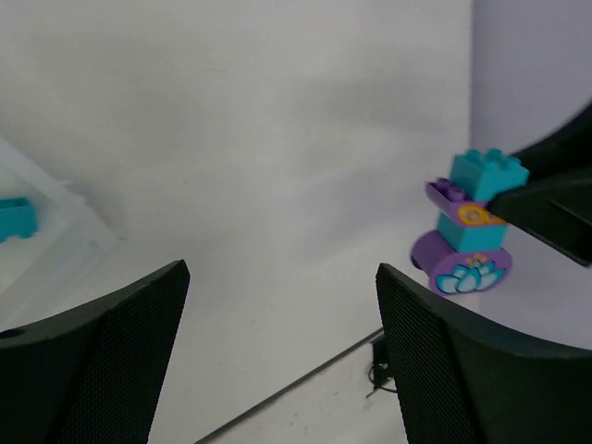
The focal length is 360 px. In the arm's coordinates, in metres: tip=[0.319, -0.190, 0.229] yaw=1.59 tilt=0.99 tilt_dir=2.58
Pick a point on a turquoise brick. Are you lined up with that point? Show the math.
Turquoise brick: at (482, 238)
Spot straight below the gripper: (128, 221)
Error right in the picture ≈ 0.145 m
Error up in the picture ≈ 0.001 m
Picture right, in the arm's axes = (cos(yaw), sin(yaw)) = (cos(1.59), sin(1.59)) = (-0.019, 1.000)
Picture up, in the arm's axes = (-sin(yaw), cos(yaw)) = (-1.000, -0.019)
Move = error right × picture right + error up × picture up = 0.145 × (-0.019, 1.000) + 0.001 × (-1.000, -0.019) = (-0.004, 0.145) m
New position = tip + move = (0.319, -0.190) + (-0.004, 0.145) = (0.315, -0.045) m
Distance to move = √((-0.004)² + 0.145²) = 0.145 m
Lined up (within 0.02 m)? 0.145 ≥ 0.02, so no
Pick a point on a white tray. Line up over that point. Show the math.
White tray: at (42, 267)
Spot straight below the gripper: (128, 221)
Error right in the picture ≈ -0.067 m
Error up in the picture ≈ -0.033 m
Picture right, in the arm's axes = (cos(yaw), sin(yaw)) = (cos(1.59), sin(1.59)) = (-0.019, 1.000)
Picture up, in the arm's axes = (-sin(yaw), cos(yaw)) = (-1.000, -0.019)
Move = error right × picture right + error up × picture up = -0.067 × (-0.019, 1.000) + (-0.033) × (-1.000, -0.019) = (0.034, -0.066) m
New position = tip + move = (0.319, -0.190) + (0.034, -0.066) = (0.353, -0.256) m
Distance to move = √(0.034² + (-0.066)²) = 0.074 m
Lined up already (within 0.02 m)? 0.074 ≥ 0.02, so no
